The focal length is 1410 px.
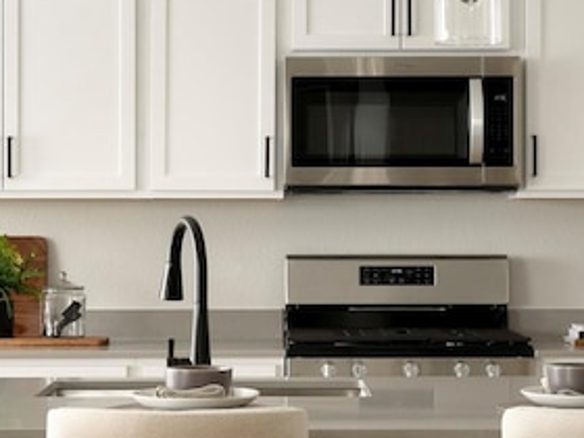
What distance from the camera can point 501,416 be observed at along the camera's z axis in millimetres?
2471

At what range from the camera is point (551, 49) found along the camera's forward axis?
4.37 m

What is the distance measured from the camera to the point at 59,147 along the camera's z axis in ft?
14.4

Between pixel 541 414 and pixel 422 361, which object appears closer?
pixel 541 414

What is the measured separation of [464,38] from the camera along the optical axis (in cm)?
253

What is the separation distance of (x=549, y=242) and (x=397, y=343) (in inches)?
31.6

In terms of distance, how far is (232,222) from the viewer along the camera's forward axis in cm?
470

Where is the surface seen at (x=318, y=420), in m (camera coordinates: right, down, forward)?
(0.05, 0.36, 2.48)

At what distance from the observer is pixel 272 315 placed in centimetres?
469

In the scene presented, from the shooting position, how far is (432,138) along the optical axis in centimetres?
440

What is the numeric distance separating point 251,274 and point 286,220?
0.71ft

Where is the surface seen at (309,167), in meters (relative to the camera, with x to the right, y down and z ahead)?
(0.05, -0.16, 4.37)

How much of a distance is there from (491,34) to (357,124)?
6.10 feet

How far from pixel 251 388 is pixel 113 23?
1.81m

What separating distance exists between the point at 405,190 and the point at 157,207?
2.73 feet

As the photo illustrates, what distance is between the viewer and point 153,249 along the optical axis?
471 centimetres

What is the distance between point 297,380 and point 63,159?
4.92ft

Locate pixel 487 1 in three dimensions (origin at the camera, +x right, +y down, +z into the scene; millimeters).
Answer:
(344, -385, 2492)

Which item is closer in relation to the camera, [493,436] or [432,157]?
[493,436]

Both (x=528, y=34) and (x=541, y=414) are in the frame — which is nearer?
(x=541, y=414)

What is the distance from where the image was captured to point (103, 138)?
4.38m
